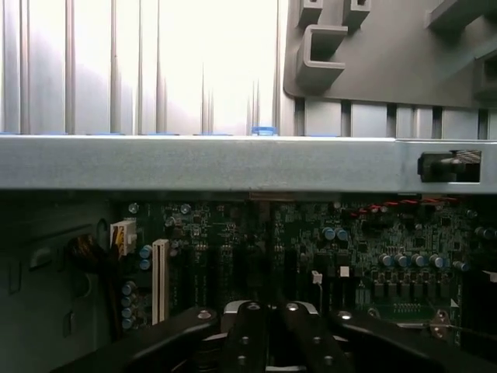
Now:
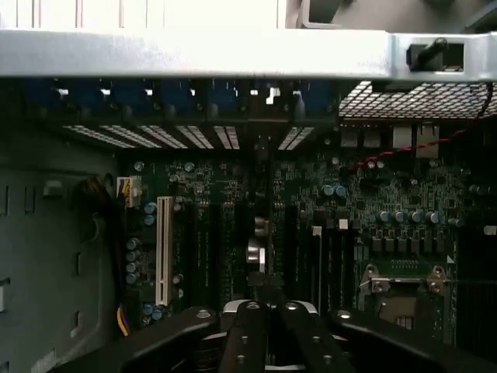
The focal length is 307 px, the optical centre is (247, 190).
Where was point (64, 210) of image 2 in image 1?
[54, 274]
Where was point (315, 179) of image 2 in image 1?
[316, 222]
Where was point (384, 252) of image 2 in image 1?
[386, 296]
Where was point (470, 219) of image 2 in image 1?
[475, 263]
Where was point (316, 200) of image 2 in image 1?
[317, 242]
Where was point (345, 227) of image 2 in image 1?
[347, 274]
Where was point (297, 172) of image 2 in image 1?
[297, 213]
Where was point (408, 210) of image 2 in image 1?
[411, 252]
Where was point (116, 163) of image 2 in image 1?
[110, 205]
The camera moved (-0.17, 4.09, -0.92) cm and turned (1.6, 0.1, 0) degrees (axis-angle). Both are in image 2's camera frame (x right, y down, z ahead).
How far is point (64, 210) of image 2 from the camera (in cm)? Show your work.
Same point in image 1: (54, 274)
Lens distortion: small
Corrected for the turn = (54, 274) rotated by (-1.6, -0.1, 0) degrees = (52, 283)
Parallax in y = 283 − 210 = 73 px
Pixels from centre = 283 − 190 = 93 px
Depth = (focal length × move down − pixels from centre × move ahead) / parallax = (307 × 4.09 − 93 × (-0.92)) / 73 = (1255.63 − (-85.56)) / 73 = 1341.19 / 73 = 18.4 cm
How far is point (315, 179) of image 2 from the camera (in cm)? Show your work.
Same point in image 1: (316, 222)
Lens distortion: small
Corrected for the turn = (316, 222) rotated by (-1.6, -0.1, 0) degrees = (316, 231)
Parallax in y = 231 − 179 = 52 px
Pixels from centre = 231 − 190 = 41 px
Depth = (focal length × move down − pixels from centre × move ahead) / parallax = (307 × 4.09 − 41 × (-0.92)) / 52 = (1255.63 − (-37.72)) / 52 = 1293.35 / 52 = 24.9 cm
